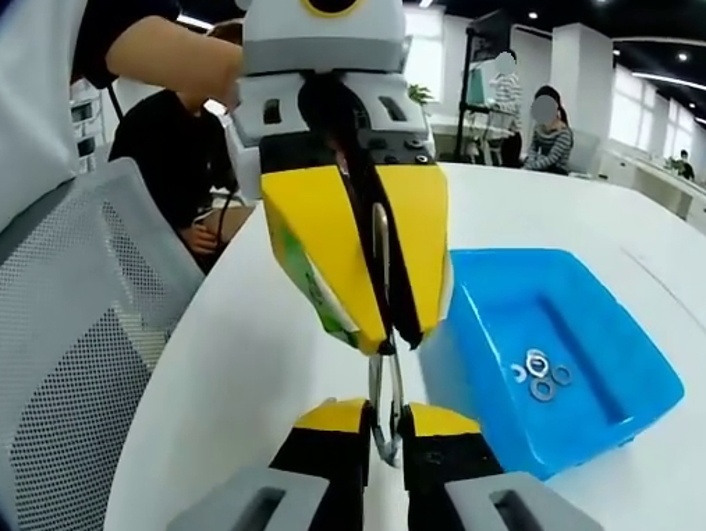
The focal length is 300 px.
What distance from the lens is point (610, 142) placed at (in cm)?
303.8

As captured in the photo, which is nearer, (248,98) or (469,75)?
(248,98)

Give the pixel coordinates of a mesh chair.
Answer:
(56, 388)

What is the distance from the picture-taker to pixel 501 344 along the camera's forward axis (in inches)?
7.46

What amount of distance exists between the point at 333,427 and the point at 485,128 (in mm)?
2261

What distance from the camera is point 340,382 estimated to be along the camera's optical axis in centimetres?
17.7

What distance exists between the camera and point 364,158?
87mm

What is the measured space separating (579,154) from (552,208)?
6.438 ft

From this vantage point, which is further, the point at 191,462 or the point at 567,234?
the point at 567,234

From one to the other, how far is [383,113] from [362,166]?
0.099 ft

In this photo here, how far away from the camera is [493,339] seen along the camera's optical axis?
0.638 ft

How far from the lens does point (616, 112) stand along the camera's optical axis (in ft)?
9.355

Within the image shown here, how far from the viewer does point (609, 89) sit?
2387 millimetres

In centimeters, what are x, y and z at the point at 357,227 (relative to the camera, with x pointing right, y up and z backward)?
(0.1, 0.8, -6.6)

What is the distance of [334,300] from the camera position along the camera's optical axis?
6.0 centimetres

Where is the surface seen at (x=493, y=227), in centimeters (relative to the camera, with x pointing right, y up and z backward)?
(18.9, 5.2, -36.4)

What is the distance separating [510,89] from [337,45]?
2.138 meters

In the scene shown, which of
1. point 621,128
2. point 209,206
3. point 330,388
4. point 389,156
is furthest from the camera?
point 621,128
